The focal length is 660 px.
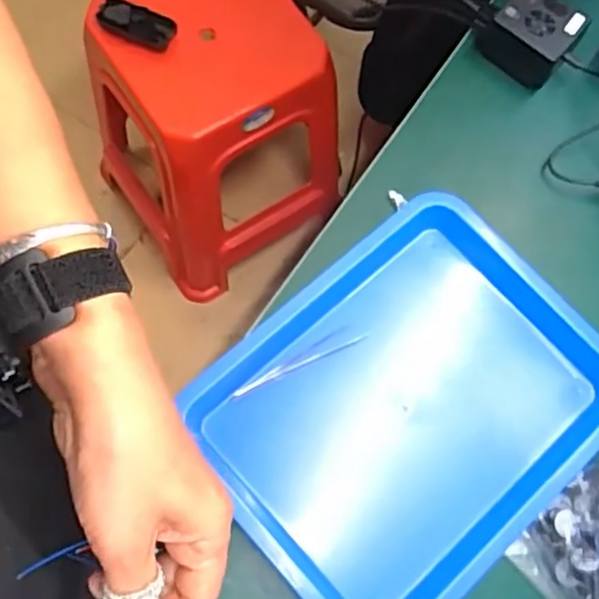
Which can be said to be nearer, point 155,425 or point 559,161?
point 155,425

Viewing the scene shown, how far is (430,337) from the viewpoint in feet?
2.00

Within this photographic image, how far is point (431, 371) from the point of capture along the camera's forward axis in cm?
60.4

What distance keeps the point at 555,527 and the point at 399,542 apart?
12.8 centimetres

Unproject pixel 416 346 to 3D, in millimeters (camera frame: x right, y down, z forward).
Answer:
(108, 44, 609)

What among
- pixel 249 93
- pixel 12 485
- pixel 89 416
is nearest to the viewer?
pixel 89 416

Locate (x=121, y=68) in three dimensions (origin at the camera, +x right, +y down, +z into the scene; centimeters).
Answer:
(-25.9, -33.5, 98.6)

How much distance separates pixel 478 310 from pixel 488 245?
0.06 metres

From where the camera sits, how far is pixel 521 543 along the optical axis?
0.53 m

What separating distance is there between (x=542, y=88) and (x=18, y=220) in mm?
585

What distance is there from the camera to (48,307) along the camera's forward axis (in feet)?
0.88

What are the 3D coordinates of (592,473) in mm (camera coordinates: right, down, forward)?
(238, 141, 528)

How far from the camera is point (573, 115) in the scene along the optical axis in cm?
65.4

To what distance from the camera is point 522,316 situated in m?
0.59

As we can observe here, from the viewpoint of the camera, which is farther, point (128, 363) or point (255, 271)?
point (255, 271)

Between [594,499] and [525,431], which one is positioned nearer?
[594,499]

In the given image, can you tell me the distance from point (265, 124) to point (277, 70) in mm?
78

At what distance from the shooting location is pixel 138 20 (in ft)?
3.23

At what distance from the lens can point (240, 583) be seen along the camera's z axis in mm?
509

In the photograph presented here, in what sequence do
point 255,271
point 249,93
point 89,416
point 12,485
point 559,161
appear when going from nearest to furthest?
point 89,416
point 12,485
point 559,161
point 249,93
point 255,271

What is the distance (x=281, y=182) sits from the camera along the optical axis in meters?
1.47

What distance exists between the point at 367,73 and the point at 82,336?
38.63 inches

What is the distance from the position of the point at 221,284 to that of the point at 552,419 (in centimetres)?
85.7
